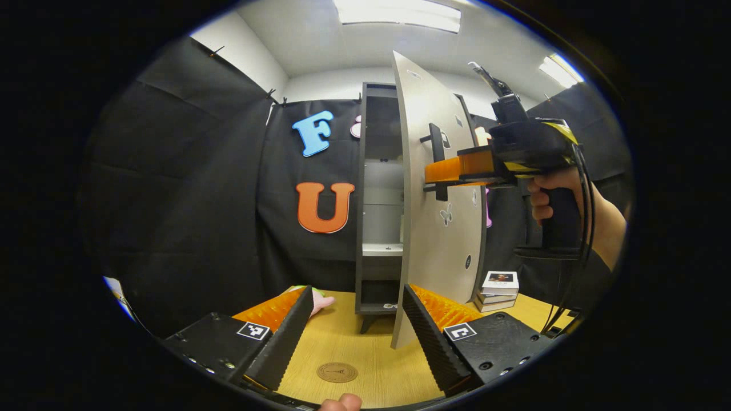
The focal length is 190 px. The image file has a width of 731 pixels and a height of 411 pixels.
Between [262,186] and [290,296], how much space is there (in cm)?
93.3

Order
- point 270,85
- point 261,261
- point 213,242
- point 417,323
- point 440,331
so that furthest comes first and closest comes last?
point 270,85
point 261,261
point 213,242
point 417,323
point 440,331

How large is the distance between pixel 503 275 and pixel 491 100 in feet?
6.220

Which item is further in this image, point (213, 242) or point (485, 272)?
point (485, 272)

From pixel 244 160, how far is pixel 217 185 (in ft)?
0.725

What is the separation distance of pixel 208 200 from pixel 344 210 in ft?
2.200

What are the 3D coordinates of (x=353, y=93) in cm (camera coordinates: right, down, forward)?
(-8.8, -117.7, 137.5)

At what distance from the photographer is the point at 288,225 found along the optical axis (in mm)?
891

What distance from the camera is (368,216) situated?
72.2 centimetres

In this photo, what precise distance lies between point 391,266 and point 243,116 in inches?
44.90

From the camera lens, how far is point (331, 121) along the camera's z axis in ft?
3.314

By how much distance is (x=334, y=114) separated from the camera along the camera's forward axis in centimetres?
102.0

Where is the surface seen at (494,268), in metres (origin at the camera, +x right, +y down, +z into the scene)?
(0.871, 0.464, 0.917)

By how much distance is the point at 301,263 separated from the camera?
0.877m

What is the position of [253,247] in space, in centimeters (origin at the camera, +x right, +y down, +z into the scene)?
(-58.0, 24.7, 82.2)

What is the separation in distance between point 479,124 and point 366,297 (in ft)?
4.636

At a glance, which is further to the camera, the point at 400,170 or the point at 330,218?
the point at 330,218

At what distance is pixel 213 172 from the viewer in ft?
2.042

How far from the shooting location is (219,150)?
63.3 cm

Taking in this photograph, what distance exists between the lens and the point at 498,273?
597 millimetres

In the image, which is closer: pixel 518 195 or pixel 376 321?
pixel 376 321

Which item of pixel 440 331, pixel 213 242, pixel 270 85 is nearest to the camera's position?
pixel 440 331

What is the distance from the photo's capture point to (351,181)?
93.3 centimetres
